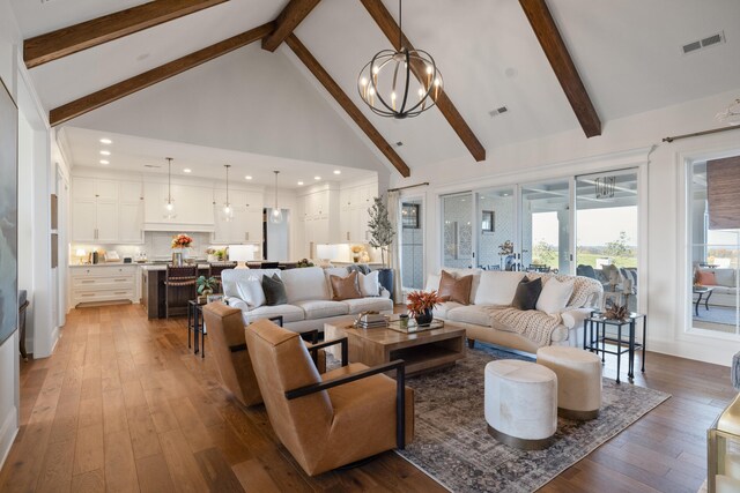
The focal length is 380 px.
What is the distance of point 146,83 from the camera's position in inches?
199

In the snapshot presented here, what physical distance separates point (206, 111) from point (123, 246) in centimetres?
440

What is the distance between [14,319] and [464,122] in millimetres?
5962

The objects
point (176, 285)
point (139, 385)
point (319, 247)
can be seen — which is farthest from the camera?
point (319, 247)

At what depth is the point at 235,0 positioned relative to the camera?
443cm

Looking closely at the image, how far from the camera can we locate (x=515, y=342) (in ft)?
13.6

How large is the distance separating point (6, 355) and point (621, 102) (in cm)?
652

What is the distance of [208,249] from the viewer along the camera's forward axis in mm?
9148

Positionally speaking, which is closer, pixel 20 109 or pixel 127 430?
pixel 127 430

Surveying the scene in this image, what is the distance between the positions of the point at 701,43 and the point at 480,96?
8.30 ft

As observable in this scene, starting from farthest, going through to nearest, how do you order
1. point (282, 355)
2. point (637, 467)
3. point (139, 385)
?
1. point (139, 385)
2. point (637, 467)
3. point (282, 355)

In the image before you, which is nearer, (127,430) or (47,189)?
(127,430)

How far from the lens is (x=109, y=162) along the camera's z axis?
298 inches

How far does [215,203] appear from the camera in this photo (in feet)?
31.1

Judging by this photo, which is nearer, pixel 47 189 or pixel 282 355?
pixel 282 355

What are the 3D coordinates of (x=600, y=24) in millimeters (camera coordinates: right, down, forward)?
(2504, -2410, 4090)

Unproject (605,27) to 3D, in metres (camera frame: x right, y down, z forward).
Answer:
(2.55, -2.38, 4.09)

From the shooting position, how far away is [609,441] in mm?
2484

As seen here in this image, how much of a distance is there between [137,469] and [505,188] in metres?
6.11

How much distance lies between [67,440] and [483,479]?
8.78 feet

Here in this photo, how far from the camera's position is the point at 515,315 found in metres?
4.19

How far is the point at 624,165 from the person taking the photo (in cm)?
493

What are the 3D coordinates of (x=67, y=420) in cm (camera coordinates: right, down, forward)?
(-224, 129, 279)
